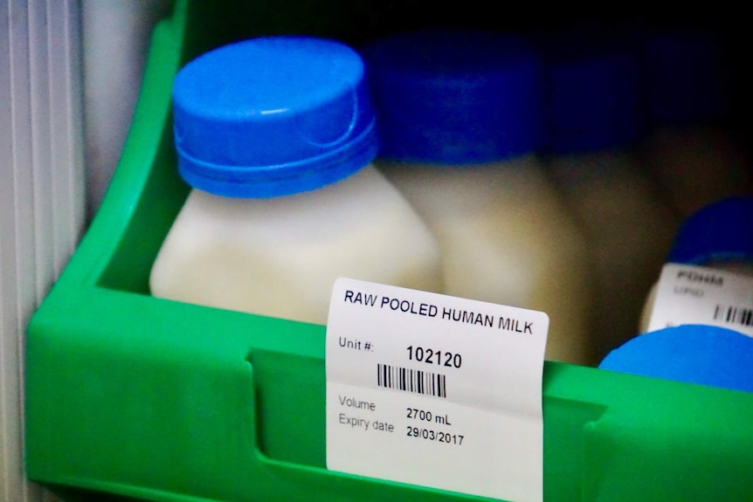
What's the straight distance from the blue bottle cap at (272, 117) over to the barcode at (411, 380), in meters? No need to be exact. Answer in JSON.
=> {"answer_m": 0.06}
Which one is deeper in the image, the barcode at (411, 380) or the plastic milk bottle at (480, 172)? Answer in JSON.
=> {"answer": "plastic milk bottle"}
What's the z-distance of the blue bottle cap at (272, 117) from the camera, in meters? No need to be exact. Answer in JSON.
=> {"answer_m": 0.26}
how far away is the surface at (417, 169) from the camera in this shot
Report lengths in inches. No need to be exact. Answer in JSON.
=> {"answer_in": 12}
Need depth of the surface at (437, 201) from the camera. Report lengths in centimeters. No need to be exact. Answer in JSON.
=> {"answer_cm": 30}
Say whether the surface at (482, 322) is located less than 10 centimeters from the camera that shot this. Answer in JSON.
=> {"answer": false}
